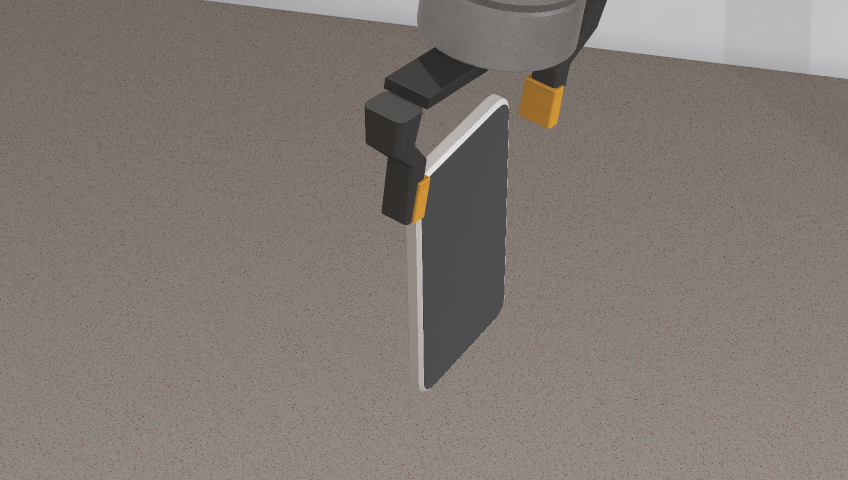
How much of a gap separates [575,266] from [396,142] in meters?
2.134

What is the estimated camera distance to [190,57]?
3937 mm

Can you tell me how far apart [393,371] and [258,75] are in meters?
1.249

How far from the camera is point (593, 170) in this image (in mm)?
3354

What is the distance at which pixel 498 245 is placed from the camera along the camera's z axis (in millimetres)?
1014

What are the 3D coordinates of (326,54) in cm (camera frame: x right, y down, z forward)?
(-17.2, -32.8, 394.3)

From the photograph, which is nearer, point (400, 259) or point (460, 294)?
point (460, 294)

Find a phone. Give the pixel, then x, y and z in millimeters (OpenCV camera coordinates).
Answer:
(458, 243), at (15, 2, 976)

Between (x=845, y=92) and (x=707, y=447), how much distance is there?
1.354m

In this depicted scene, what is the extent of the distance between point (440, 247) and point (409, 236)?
23mm

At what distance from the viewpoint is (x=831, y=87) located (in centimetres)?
372.4

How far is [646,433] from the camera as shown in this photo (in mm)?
2523

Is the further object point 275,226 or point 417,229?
point 275,226

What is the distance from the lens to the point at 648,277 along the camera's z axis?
2956 mm

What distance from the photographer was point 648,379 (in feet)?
8.719

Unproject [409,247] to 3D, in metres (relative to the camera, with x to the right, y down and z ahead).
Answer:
(-0.006, 0.003, 0.948)

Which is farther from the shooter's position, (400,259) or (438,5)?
(400,259)

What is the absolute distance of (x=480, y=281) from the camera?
1015 mm
